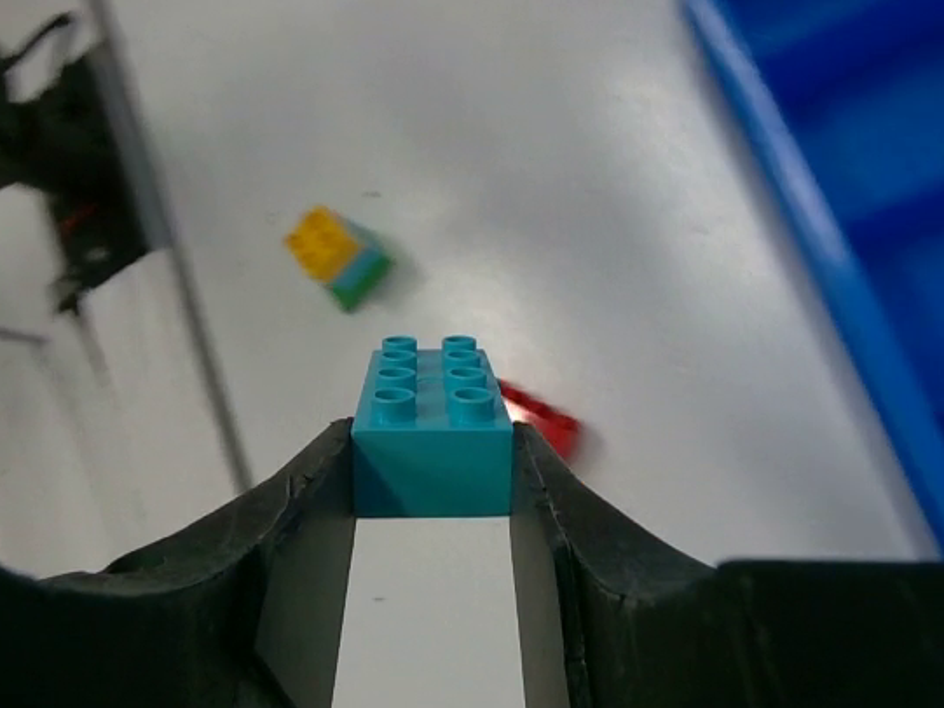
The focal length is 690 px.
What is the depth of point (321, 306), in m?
0.452
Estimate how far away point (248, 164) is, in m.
0.492
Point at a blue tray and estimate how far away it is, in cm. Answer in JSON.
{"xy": [854, 49], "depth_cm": 31.0}
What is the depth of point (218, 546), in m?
0.081
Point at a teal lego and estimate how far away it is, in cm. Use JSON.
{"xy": [431, 429], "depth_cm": 13.2}
